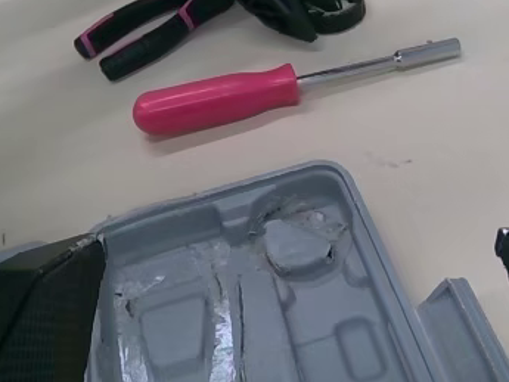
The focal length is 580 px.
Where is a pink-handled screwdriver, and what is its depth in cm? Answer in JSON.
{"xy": [186, 108], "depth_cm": 30.2}
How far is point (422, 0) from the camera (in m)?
0.357
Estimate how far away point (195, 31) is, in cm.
38.0
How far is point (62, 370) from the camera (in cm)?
7.9
